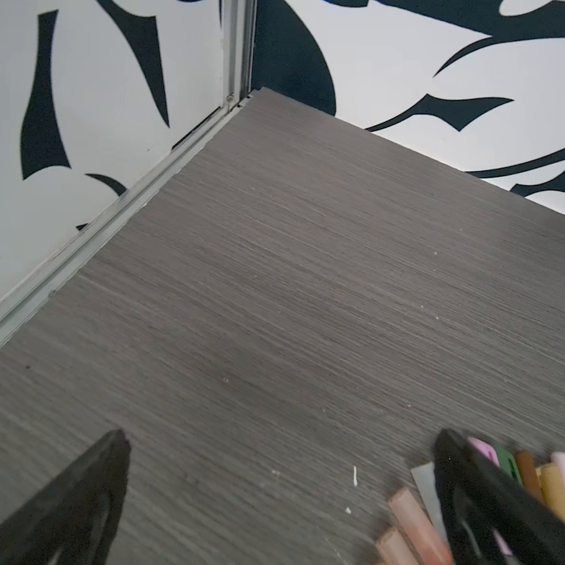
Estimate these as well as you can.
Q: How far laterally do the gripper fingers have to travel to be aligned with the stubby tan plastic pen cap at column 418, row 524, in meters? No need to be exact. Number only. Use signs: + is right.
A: 0.08
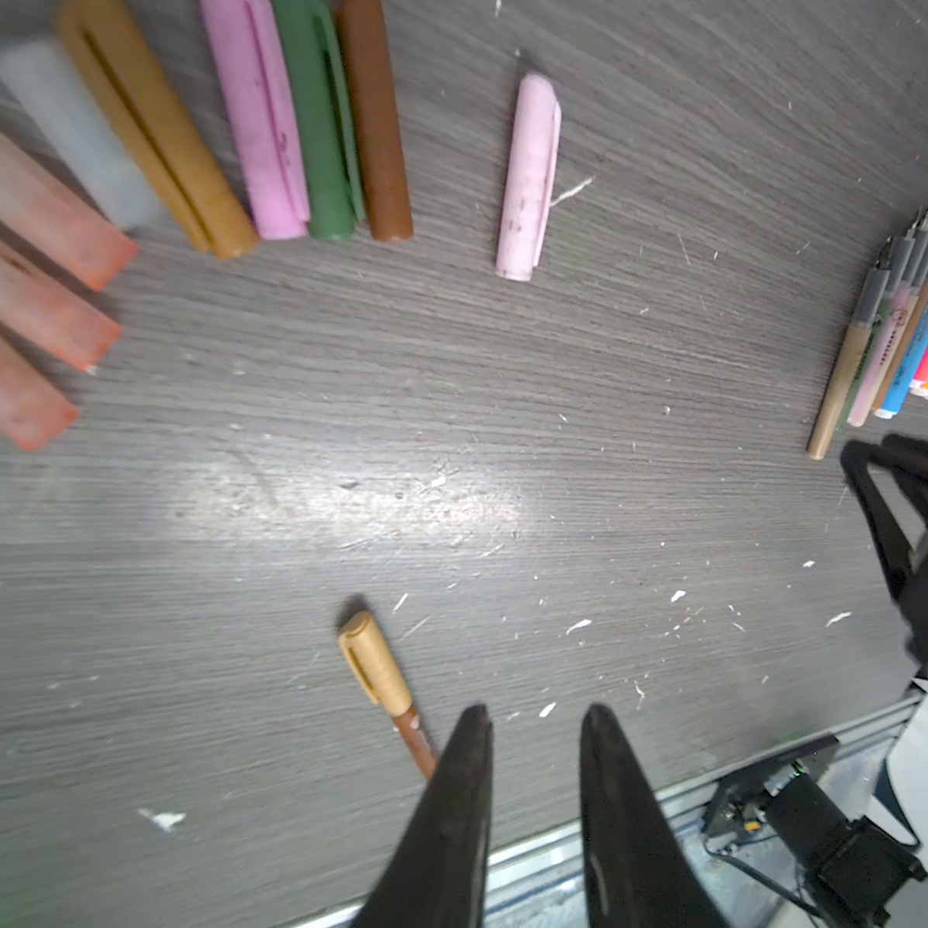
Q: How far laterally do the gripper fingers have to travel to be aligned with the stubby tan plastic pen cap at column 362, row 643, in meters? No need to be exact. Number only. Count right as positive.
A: -0.07
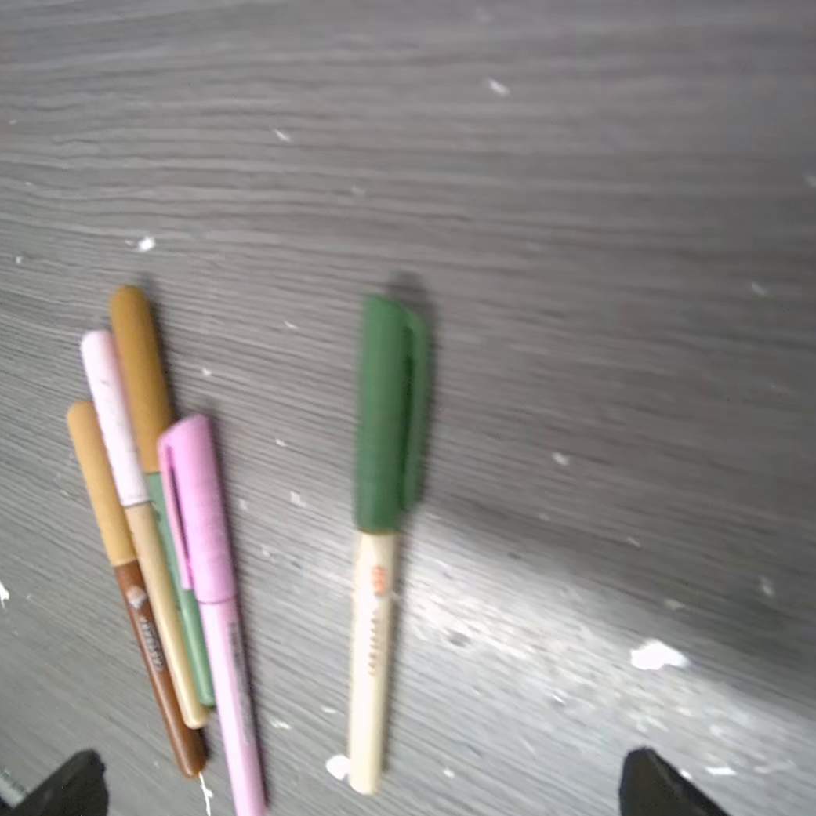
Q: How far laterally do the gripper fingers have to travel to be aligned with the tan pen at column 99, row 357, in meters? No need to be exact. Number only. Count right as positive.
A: -0.10
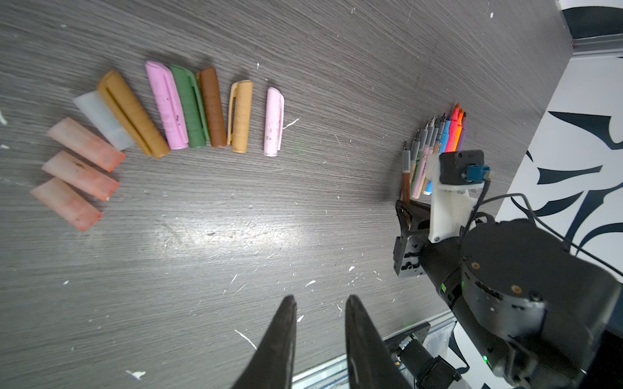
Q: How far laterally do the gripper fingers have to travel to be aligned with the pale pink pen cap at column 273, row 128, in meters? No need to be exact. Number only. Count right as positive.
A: -0.04
